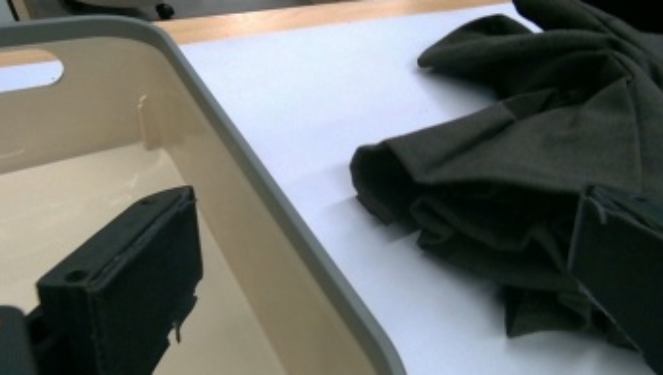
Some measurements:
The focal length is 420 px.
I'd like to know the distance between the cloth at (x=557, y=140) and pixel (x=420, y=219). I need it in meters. About 0.093 meters.
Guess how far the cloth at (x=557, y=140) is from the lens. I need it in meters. About 0.240 meters.
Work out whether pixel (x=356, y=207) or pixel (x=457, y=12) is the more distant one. Pixel (x=457, y=12).
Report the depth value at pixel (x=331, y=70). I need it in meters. About 0.406 meters.
